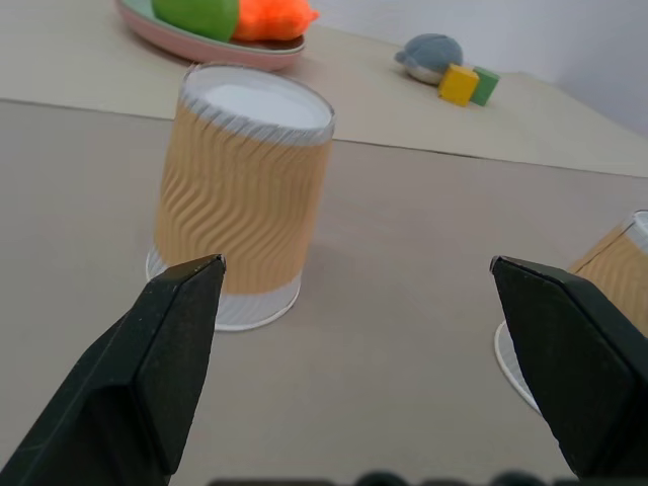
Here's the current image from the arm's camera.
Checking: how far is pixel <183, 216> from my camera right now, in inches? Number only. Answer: 5.6
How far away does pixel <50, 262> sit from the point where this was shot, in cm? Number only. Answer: 16.5
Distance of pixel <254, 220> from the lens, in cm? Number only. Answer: 14.7
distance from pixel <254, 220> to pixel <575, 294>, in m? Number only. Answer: 0.105
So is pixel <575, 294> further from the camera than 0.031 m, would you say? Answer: Yes
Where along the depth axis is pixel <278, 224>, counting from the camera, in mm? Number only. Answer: 153
